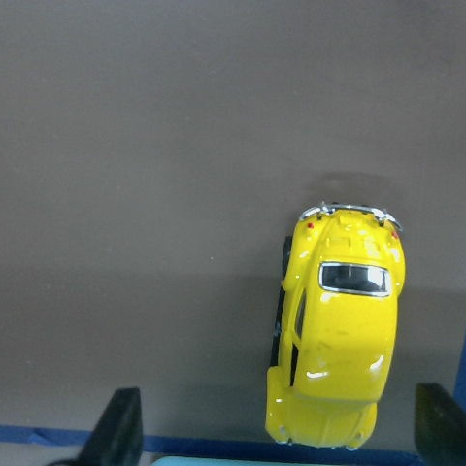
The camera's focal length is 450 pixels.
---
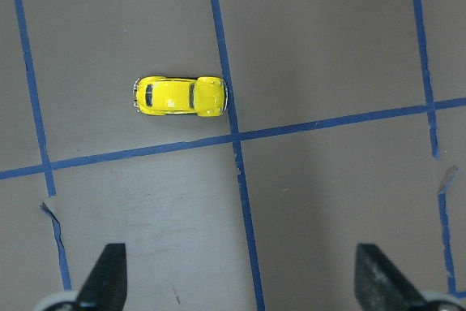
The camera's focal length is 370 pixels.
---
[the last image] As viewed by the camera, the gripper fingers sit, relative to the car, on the right.
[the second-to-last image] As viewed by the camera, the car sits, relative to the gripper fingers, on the right.
